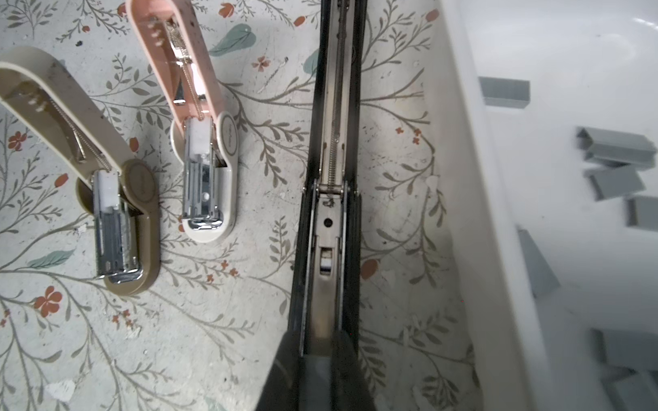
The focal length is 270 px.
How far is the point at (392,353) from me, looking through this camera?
Relative to the camera, the point at (392,353) sits at a depth of 13.5 cm.
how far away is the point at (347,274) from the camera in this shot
The point at (347,274) is at a depth of 11.8 cm.
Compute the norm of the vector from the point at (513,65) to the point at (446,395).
Between the point at (513,65) and the point at (446,395), the distance is 16.6 cm.
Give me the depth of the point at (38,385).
Relative to the camera, the point at (38,385) sits at a depth of 13.9 cm.
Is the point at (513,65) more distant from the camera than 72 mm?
yes
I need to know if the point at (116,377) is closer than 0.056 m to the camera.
no
